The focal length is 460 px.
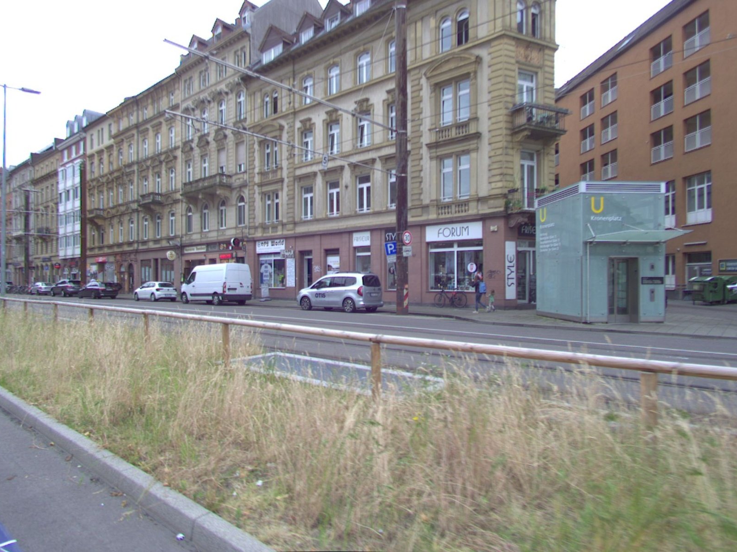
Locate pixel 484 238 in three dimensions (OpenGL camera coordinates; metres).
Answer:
(5.23, 1.64, -21.40)

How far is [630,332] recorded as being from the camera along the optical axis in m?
13.6

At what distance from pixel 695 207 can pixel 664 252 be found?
16531 mm

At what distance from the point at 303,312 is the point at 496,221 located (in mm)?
9414

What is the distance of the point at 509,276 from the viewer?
20.8 metres

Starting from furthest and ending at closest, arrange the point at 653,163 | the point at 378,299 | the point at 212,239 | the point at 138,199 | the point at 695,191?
1. the point at 138,199
2. the point at 212,239
3. the point at 653,163
4. the point at 695,191
5. the point at 378,299

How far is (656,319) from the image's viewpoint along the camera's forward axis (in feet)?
51.5

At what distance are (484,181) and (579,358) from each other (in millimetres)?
14181

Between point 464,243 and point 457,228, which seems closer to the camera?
point 457,228

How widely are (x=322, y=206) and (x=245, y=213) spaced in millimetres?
7770

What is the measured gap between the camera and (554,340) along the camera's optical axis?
10.9m

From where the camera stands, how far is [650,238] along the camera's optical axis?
50.6ft

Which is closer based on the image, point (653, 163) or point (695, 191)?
point (695, 191)

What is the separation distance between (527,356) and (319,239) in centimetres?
2044

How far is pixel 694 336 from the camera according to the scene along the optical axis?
41.5 feet

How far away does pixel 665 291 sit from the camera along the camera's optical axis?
1567cm

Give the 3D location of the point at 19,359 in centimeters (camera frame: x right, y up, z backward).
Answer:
(-567, -132, -706)

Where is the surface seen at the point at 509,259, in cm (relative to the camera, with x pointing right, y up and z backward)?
(620, 71, -2086)

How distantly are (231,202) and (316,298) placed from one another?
51.9 ft

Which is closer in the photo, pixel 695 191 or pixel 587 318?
pixel 587 318

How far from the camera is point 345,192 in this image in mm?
26656

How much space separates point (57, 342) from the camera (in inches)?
304

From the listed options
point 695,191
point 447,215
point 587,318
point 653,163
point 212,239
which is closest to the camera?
point 587,318
